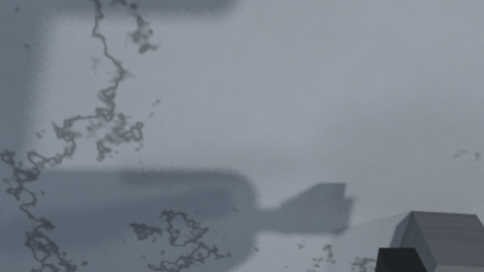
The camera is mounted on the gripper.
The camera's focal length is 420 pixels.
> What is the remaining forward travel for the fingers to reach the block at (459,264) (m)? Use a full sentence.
Along the gripper's pointing direction, the block at (459,264) lies ahead of the fingertips by 0.018 m.
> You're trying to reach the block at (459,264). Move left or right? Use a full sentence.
To grasp the block at (459,264), the jaws have to slide right.
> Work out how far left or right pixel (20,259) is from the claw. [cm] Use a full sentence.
Laterally, pixel (20,259) lies away from the gripper tips by 7.5 cm to the left.
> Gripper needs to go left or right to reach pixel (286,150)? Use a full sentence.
With the gripper as reference, pixel (286,150) sits to the right.
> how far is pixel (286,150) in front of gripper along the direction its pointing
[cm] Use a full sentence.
For the fingertips to be even with pixel (286,150), the arm must advance 4.2 cm.
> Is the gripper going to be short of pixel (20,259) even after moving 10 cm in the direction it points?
no
